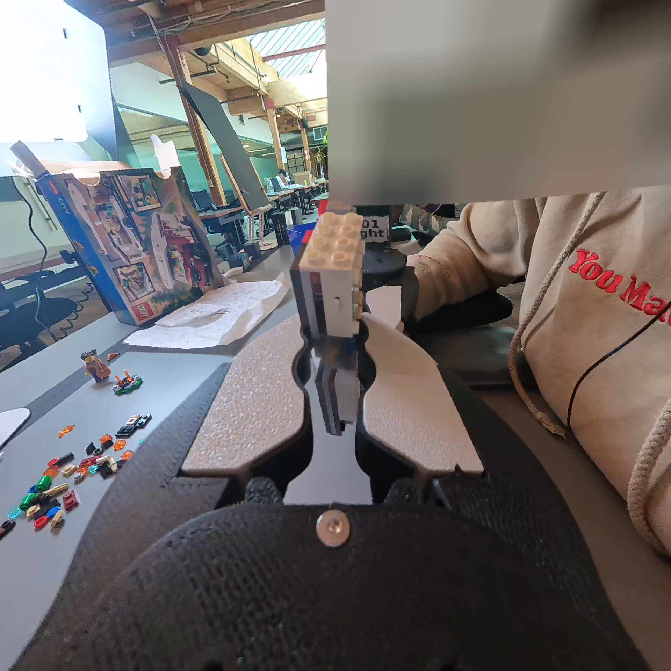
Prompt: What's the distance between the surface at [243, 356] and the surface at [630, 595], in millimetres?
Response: 228

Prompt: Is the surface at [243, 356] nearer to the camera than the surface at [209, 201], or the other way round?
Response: surface at [243, 356]

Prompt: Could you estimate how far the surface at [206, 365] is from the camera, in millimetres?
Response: 394

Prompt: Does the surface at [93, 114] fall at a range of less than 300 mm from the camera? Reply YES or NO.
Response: NO

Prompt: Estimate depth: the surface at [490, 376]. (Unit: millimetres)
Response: 283

